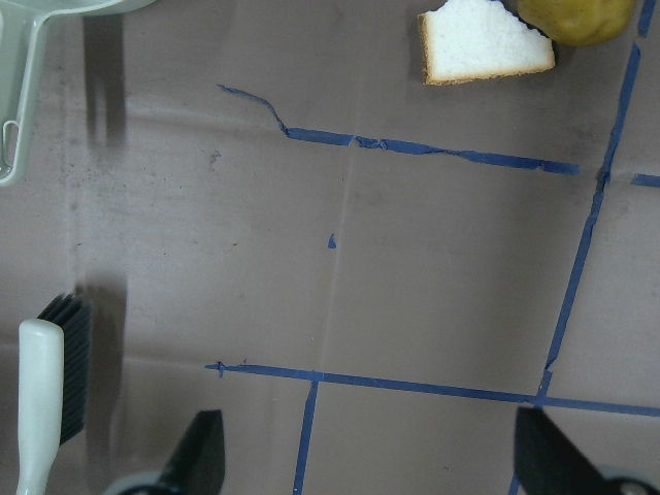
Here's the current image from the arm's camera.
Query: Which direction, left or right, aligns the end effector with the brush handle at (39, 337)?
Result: Left.
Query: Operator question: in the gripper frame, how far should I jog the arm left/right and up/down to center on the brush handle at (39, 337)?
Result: Left: 10.5 inches, down: 1.9 inches.
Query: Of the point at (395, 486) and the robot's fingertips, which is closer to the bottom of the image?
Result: The point at (395, 486).
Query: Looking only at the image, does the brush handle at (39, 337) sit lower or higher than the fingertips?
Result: Higher.
